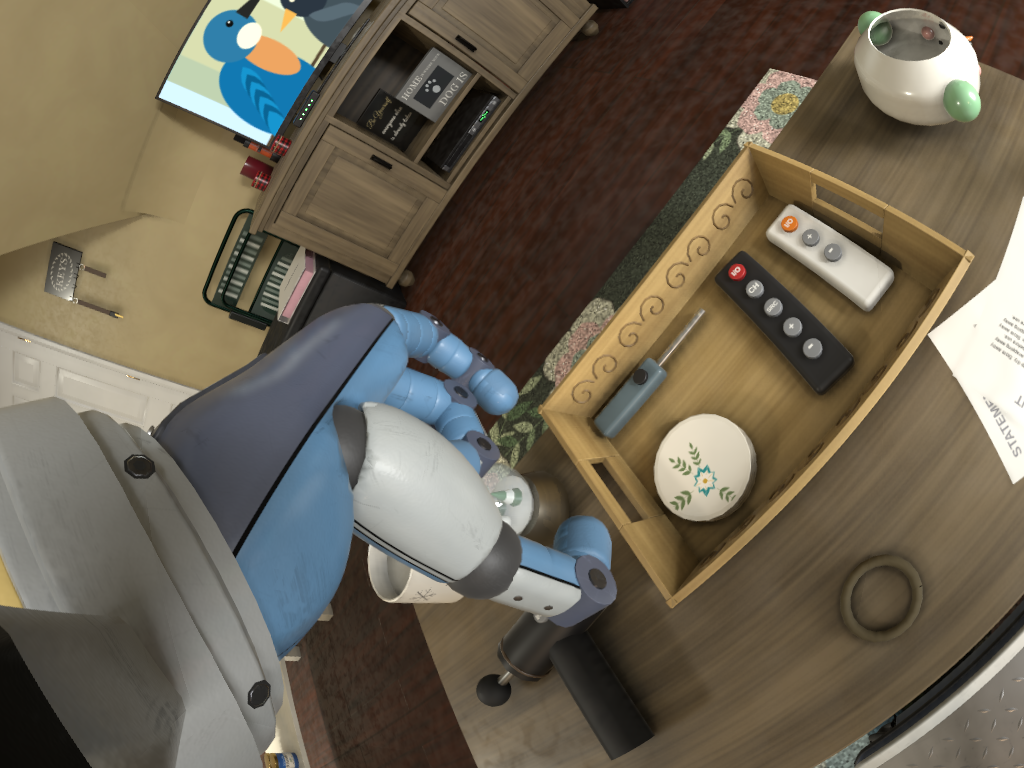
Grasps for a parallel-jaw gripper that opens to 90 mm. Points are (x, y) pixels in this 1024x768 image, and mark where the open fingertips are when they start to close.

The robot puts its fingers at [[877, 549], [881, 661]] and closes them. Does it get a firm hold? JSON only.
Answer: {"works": false, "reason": "slips"}

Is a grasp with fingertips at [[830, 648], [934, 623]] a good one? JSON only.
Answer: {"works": false, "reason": "slips"}

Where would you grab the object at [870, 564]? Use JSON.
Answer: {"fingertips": [[829, 602], [933, 584]]}

